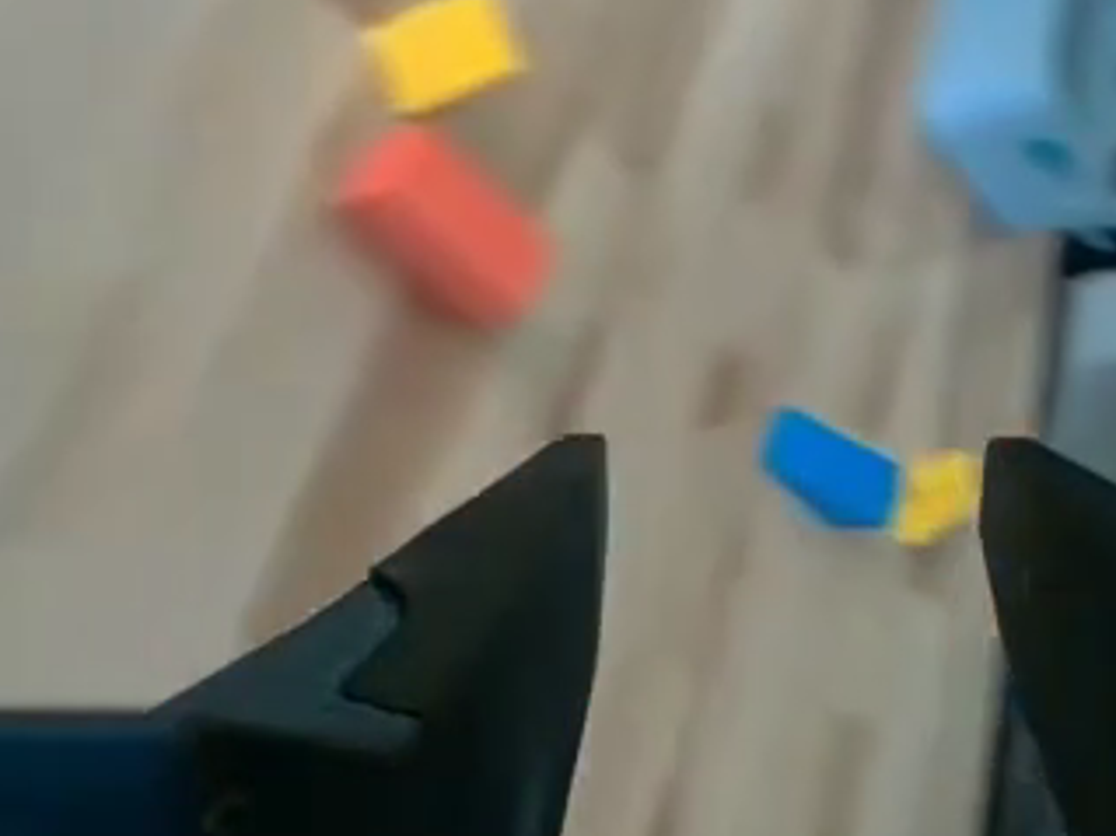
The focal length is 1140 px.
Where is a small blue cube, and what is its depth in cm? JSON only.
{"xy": [837, 473], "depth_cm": 50.1}
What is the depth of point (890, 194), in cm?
60.7
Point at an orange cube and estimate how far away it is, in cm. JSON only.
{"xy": [418, 201], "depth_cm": 34.4}
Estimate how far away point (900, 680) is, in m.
0.539
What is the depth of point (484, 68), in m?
0.371
